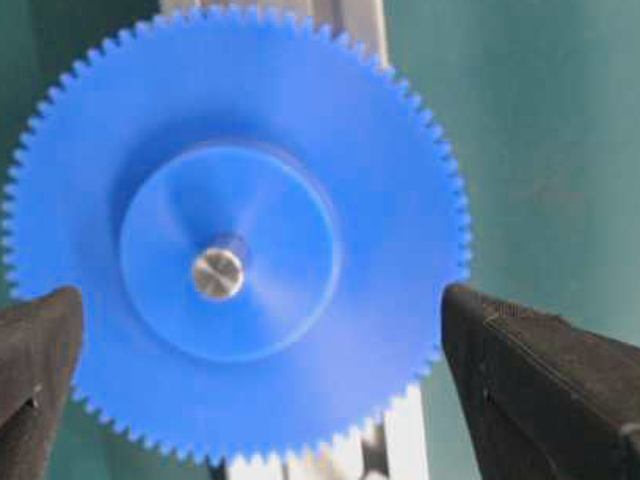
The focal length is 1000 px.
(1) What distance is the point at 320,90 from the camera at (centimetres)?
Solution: About 24.8 cm
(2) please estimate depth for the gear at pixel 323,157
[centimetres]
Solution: About 25.1 cm
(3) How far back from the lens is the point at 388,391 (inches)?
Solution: About 10.4 in
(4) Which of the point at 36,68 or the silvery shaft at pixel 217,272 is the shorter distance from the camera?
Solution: The silvery shaft at pixel 217,272
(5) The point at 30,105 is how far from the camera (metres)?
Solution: About 0.307 m
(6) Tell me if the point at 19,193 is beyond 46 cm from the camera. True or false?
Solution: False
